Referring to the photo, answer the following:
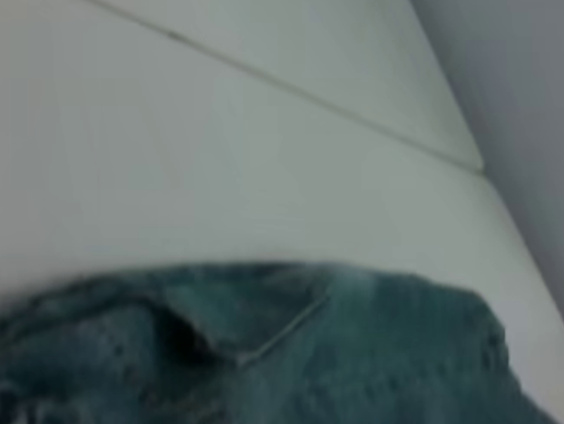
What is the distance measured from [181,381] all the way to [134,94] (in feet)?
0.707

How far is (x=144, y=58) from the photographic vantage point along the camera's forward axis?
531 mm

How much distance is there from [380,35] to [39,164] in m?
0.538

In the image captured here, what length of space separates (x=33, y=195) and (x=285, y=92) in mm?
286

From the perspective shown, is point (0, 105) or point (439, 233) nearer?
point (0, 105)

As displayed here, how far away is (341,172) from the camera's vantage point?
2.210 feet

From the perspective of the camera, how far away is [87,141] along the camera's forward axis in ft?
1.474

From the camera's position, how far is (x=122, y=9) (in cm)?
53.7

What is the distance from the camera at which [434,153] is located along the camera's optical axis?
2.825ft

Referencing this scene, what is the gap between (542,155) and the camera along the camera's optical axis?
979 millimetres

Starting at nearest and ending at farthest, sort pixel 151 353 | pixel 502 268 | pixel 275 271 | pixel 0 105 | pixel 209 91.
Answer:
pixel 151 353, pixel 0 105, pixel 275 271, pixel 209 91, pixel 502 268

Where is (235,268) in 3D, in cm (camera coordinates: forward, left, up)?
(46.8, 2.1, -2.5)

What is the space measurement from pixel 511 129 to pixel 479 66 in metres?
0.071

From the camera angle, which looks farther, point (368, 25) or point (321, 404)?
point (368, 25)

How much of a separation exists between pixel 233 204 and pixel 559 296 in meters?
0.510

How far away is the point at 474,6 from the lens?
1030 mm

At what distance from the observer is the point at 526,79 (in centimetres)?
99.6

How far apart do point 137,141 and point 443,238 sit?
1.130 feet

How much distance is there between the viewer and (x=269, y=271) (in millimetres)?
484

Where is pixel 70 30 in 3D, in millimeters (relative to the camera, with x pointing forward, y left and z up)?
(484, 98, 84)

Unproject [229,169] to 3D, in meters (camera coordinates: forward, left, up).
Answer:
(0.550, 0.027, 0.022)

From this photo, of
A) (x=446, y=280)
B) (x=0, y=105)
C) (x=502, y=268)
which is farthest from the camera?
(x=502, y=268)

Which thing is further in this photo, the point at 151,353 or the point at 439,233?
the point at 439,233
